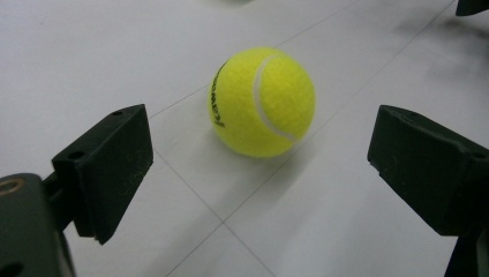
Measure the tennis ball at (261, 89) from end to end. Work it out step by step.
True size ≈ 6.2 cm
Edges: (261, 47), (261, 156)
Size in the image = 156 − 47 = 109 px
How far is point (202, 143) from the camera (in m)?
0.173
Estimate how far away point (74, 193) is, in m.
0.063
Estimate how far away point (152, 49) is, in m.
0.230
